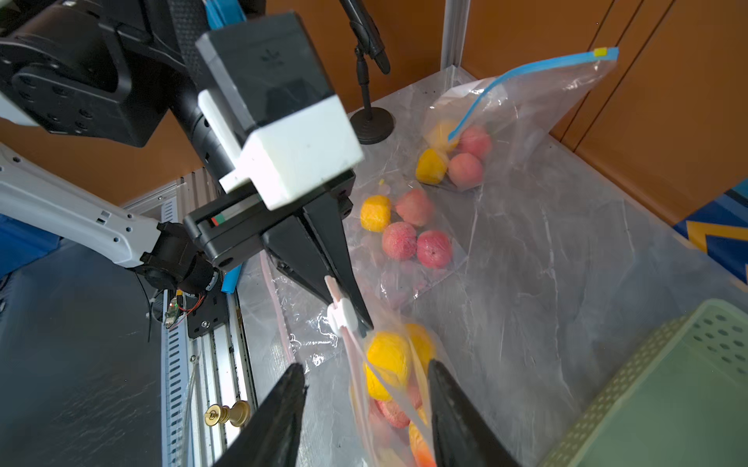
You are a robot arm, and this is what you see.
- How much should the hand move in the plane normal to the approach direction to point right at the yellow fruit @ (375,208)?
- 1.3 cm to the right and 9.4 cm down
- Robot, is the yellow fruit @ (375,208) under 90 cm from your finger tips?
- yes
